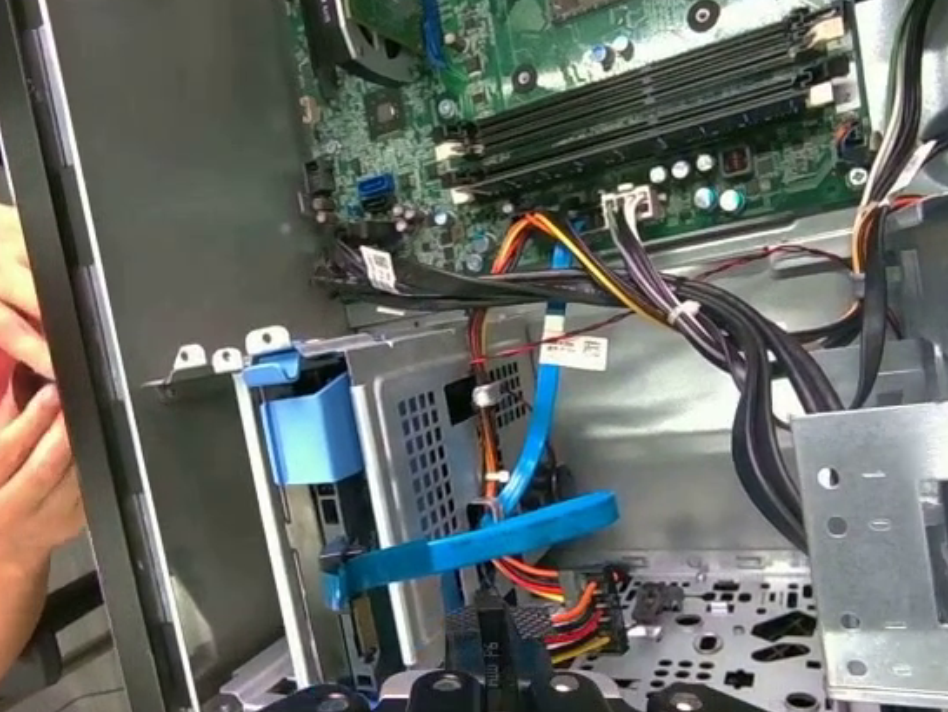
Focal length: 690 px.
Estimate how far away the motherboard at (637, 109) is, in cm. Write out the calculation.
True size ≈ 25.1 cm
Opposite edges: (300, 109), (863, 109)
Size in pixels = 863 - 300 = 563 px
Distance = focal length * true size / size in pixels = 690 * 25.1 / 563 = 30.8 cm
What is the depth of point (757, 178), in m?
0.264
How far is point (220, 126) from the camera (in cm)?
29.7
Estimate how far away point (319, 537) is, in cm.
21.3
